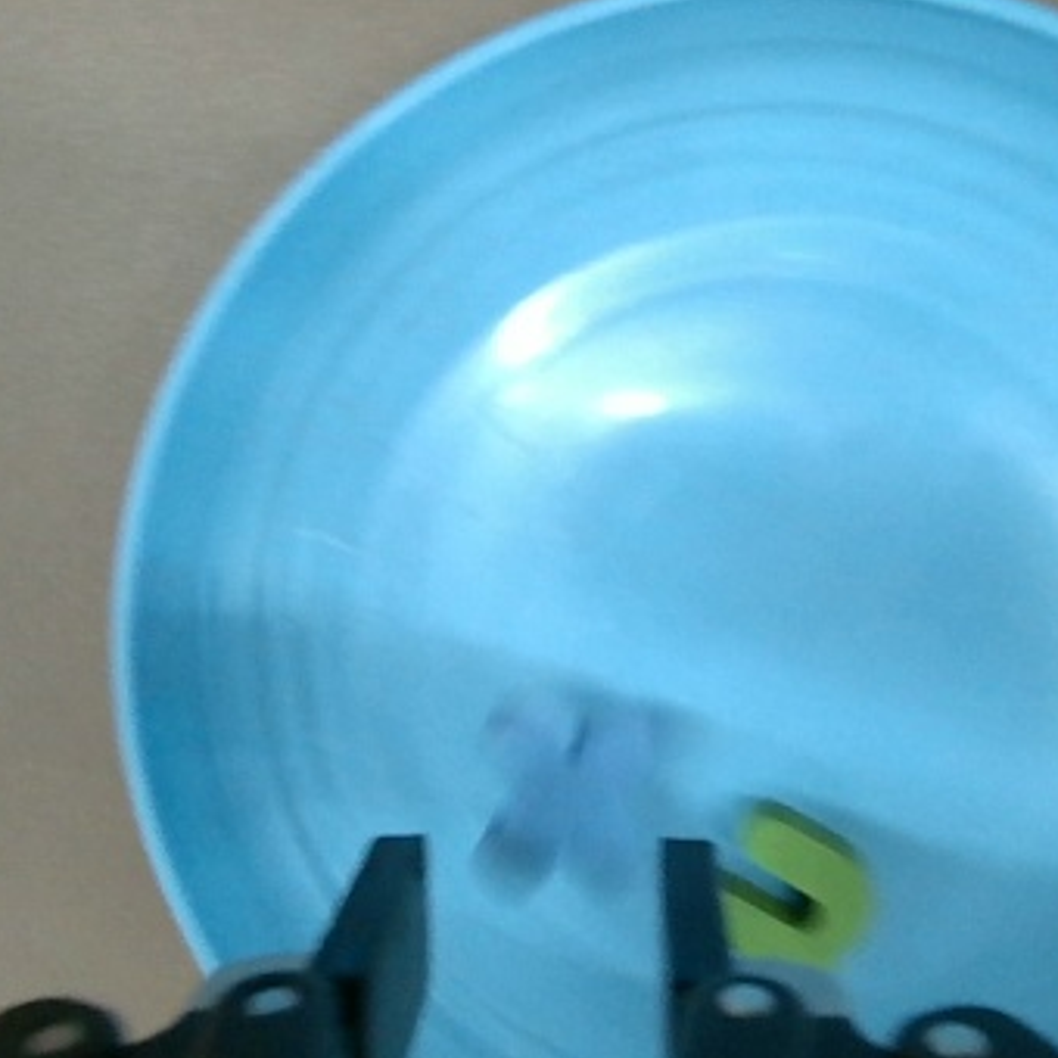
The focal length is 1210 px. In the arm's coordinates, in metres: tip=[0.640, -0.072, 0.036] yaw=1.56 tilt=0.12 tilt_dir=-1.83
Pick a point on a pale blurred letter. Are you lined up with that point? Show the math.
Pale blurred letter: pixel (567, 788)
Where the gripper would land: (580, 852)
Gap right in the picture ≈ -0.002 m
Gap up in the picture ≈ 0.011 m
Picture right, in the arm's axes = (cos(yaw), sin(yaw)) = (cos(1.56), sin(1.56)) = (0.011, 1.000)
Picture up, in the arm's axes = (-sin(yaw), cos(yaw)) = (-1.000, 0.011)
Move = gap right × picture right + gap up × picture up = -0.002 × (0.011, 1.000) + 0.011 × (-1.000, 0.011) = (-0.011, -0.002) m
New position = tip + move = (0.640, -0.072) + (-0.011, -0.002) = (0.629, -0.074) m
Length of the move = √((-0.011)² + (-0.002)²) = 0.011 m
Lined up (within 0.02 m)? 0.011 < 0.02, so yes
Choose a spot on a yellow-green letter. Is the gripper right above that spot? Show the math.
Yellow-green letter: pixel (791, 879)
Where the gripper would land: (580, 852)
Gap right in the picture ≈ 0.035 m
Gap up in the picture ≈ -0.002 m
Picture right, in the arm's axes = (cos(yaw), sin(yaw)) = (cos(1.56), sin(1.56)) = (0.011, 1.000)
Picture up, in the arm's axes = (-sin(yaw), cos(yaw)) = (-1.000, 0.011)
Move = gap right × picture right + gap up × picture up = 0.035 × (0.011, 1.000) + (-0.002) × (-1.000, 0.011) = (0.002, 0.035) m
New position = tip + move = (0.640, -0.072) + (0.002, 0.035) = (0.642, -0.037) m
Length of the move = √(0.002² + 0.035²) = 0.035 m
Lined up (within 0.02 m)? 0.035 ≥ 0.02, so no
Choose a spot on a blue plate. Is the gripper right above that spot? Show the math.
Blue plate: pixel (854, 297)
Where the gripper would land: (580, 852)
Gap right in the picture ≈ 0.045 m
Gap up in the picture ≈ 0.090 m
Picture right, in the arm's axes = (cos(yaw), sin(yaw)) = (cos(1.56), sin(1.56)) = (0.011, 1.000)
Picture up, in the arm's axes = (-sin(yaw), cos(yaw)) = (-1.000, 0.011)
Move = gap right × picture right + gap up × picture up = 0.045 × (0.011, 1.000) + 0.090 × (-1.000, 0.011) = (-0.090, 0.046) m
New position = tip + move = (0.640, -0.072) + (-0.090, 0.046) = (0.550, -0.026) m
Length of the move = √((-0.090)² + 0.046²) = 0.101 m
Lined up (within 0.02 m)? 0.101 ≥ 0.02, so no
